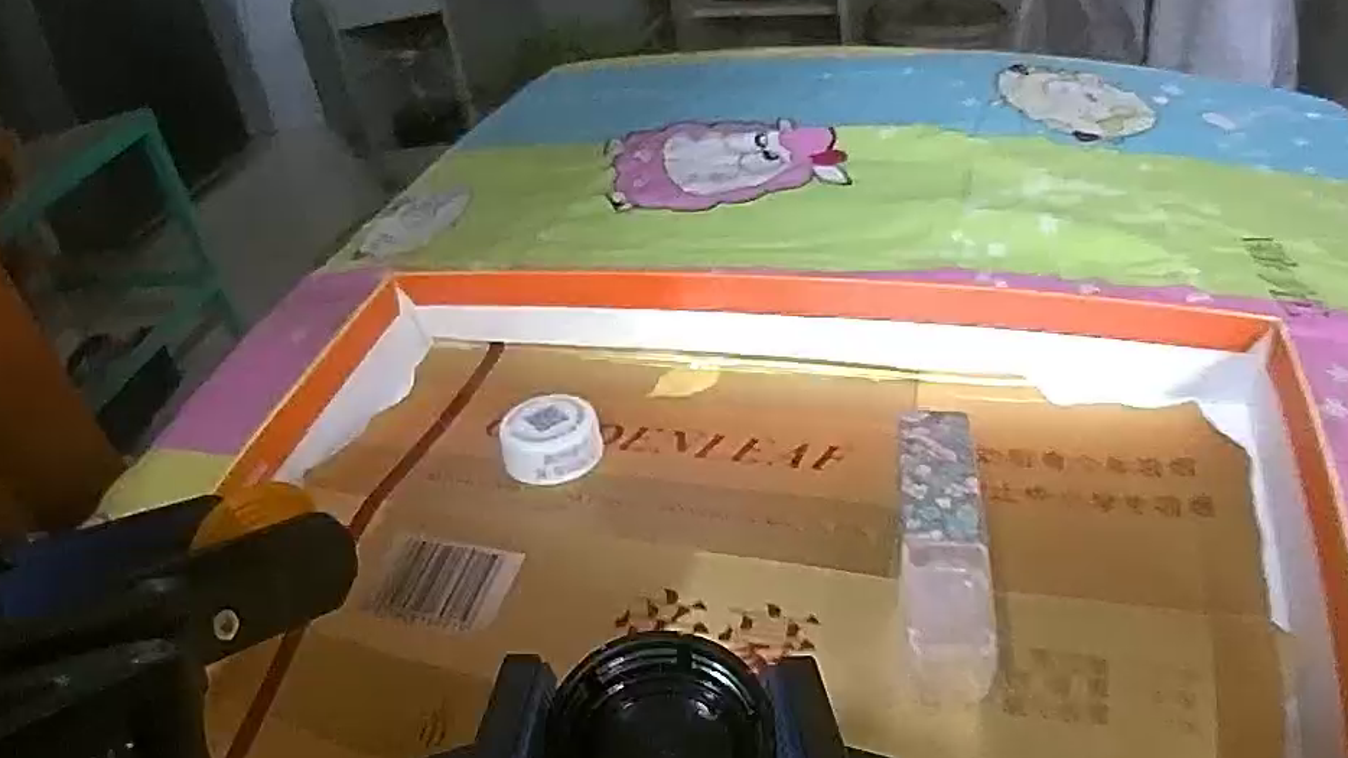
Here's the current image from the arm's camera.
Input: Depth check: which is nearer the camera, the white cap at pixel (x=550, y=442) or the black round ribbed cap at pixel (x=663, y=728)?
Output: black round ribbed cap
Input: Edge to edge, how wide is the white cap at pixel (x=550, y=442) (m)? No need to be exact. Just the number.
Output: 0.03
